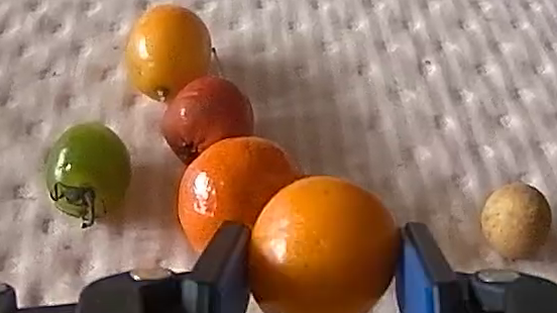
Question: Pushing the green fruit at (x=86, y=171) from its right side in the image, would it travel toward the middle or the edge of the photo? Format: JSON
Answer: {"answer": "the edge"}

Question: Compared with the left side of the image, does the right side show more or less of the yellow-orange fruit at (x=168, y=47)? Format: JSON
Answer: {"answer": "less"}

Question: Seen from the camera, is the motion left or right when the hand shifts sideways from where the mandarin at (x=231, y=190) is to where the green fruit at (x=86, y=171) is? Format: JSON
Answer: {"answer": "left"}

Question: To keep a tool well away from the mandarin at (x=231, y=190), on which side of the orange fruit at (x=324, y=255) should it wait, right or left in the image? Format: JSON
Answer: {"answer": "right"}

